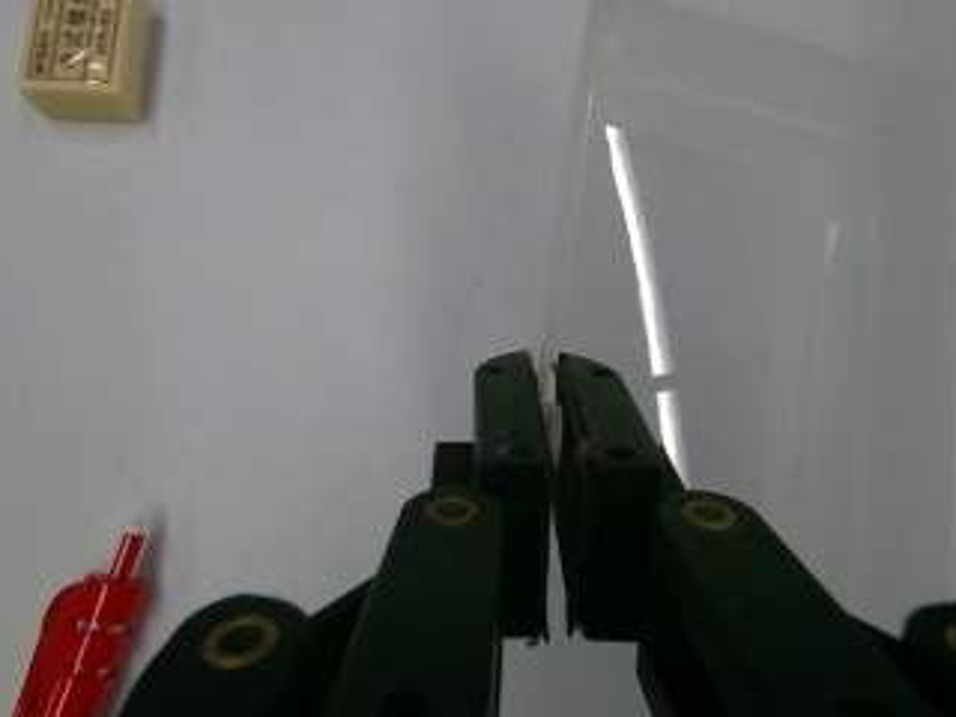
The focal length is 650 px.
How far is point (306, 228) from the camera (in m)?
0.157
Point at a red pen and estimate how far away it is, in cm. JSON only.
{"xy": [97, 604], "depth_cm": 12.5}
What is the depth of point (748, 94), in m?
0.119
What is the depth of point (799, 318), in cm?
11.0
